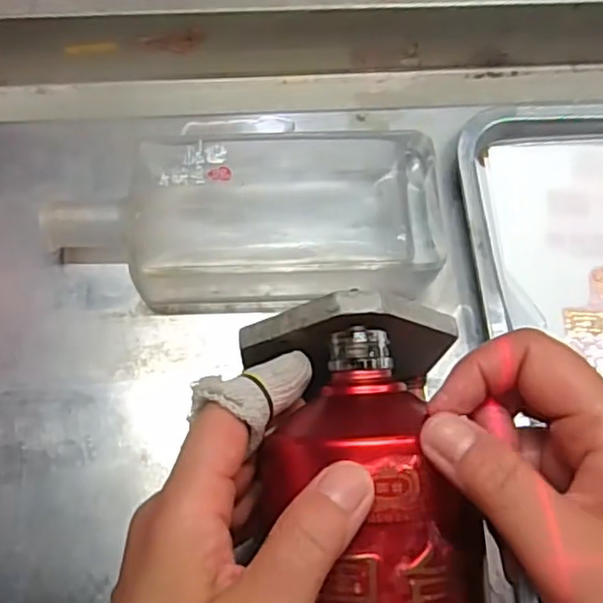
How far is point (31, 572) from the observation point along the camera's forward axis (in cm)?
34.0

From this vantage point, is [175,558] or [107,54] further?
[107,54]

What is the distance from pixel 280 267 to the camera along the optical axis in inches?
14.02

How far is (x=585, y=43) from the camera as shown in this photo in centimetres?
48.1

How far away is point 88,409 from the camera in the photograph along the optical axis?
0.371 meters

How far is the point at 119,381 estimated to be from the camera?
376 millimetres

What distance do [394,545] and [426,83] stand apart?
371 mm

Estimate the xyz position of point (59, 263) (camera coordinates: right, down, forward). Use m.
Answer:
(-0.152, -0.024, 0.403)

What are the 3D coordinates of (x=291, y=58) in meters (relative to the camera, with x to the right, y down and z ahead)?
(-0.008, -0.178, 0.471)

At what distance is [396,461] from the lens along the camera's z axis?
0.225 metres

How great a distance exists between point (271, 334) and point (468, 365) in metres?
0.085

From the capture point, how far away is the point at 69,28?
421 mm

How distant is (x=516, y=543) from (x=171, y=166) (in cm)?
26.5

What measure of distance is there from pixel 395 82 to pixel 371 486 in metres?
0.356

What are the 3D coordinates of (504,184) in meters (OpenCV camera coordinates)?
(0.129, -0.075, 0.420)

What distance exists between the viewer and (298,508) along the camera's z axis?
211 mm

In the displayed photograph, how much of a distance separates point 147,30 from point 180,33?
22mm

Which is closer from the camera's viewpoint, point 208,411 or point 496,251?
point 208,411

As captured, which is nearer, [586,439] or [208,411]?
[586,439]

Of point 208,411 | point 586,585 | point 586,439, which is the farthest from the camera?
point 208,411

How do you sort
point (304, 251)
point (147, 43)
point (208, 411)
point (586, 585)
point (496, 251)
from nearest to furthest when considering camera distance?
1. point (586, 585)
2. point (208, 411)
3. point (304, 251)
4. point (496, 251)
5. point (147, 43)

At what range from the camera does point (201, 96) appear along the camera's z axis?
48.6 cm

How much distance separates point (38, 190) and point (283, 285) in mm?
180
